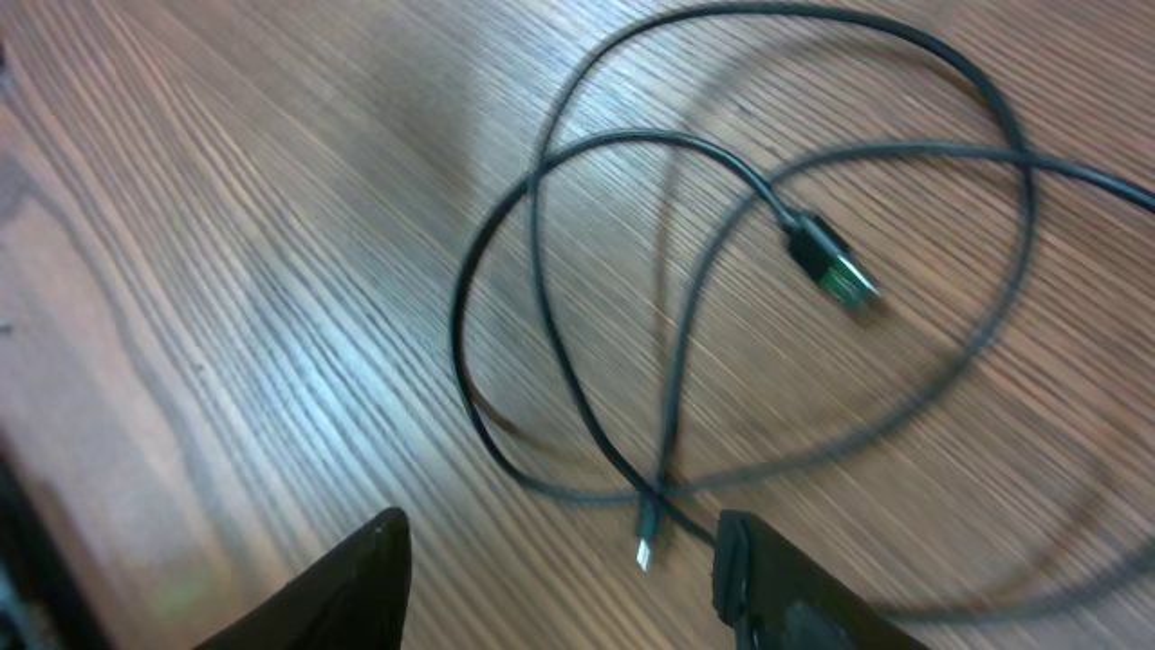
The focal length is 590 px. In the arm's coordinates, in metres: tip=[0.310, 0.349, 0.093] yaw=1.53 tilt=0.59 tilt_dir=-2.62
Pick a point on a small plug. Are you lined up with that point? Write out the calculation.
Small plug: at (816, 246)
Spot straight below the gripper: (678, 448)
Error right in the picture ≈ 0.042 m
Error up in the picture ≈ 0.064 m
Picture right, in the arm's axes = (cos(yaw), sin(yaw)) = (cos(1.53), sin(1.53)) = (0.041, 0.999)
Picture up, in the arm's axes = (-sin(yaw), cos(yaw)) = (-0.999, 0.041)
Move = error right × picture right + error up × picture up = 0.042 × (0.041, 0.999) + 0.064 × (-0.999, 0.041) = (-0.062, 0.045) m
New position = tip + move = (0.310, 0.349) + (-0.062, 0.045) = (0.248, 0.394) m
Distance to move = √((-0.062)² + 0.045²) = 0.077 m
Lined up (within 0.02 m)? 0.077 ≥ 0.02, so no
